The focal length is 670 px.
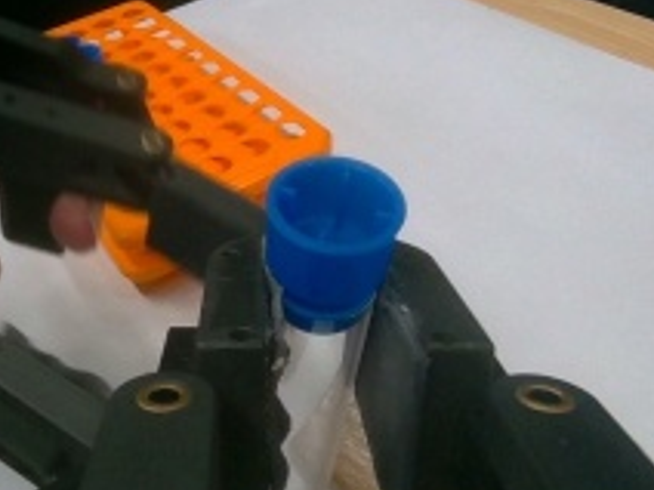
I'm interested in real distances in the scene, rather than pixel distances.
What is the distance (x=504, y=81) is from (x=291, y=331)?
421 millimetres

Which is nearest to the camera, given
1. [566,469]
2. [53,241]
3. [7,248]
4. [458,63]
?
[566,469]

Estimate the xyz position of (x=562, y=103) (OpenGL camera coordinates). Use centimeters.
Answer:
(14.5, 8.9, -44.0)

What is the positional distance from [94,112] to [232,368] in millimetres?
101

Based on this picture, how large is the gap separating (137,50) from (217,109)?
0.102m

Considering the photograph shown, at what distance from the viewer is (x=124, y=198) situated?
0.490ft

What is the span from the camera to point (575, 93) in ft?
1.466

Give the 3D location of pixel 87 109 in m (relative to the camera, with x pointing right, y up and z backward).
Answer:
(-0.055, 0.031, -0.148)

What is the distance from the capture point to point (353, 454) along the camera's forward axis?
17.3 cm

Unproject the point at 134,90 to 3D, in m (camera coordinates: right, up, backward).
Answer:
(-0.048, 0.038, -0.161)

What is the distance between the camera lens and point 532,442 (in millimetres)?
63

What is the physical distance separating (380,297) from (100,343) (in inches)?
10.37

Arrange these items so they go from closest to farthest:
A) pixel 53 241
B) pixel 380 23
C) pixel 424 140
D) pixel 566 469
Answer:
pixel 566 469 → pixel 53 241 → pixel 424 140 → pixel 380 23

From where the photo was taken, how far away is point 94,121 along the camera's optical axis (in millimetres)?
150

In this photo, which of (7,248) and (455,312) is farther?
(7,248)

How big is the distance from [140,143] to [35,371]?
0.061 meters

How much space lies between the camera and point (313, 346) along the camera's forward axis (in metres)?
0.078

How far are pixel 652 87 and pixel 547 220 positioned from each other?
0.492ft

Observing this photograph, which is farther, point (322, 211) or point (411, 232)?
point (411, 232)

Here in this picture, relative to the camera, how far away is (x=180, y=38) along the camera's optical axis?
44.2 centimetres

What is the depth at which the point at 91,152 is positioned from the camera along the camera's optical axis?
0.144 m

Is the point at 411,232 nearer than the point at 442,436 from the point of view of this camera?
No

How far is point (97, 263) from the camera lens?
0.352 meters
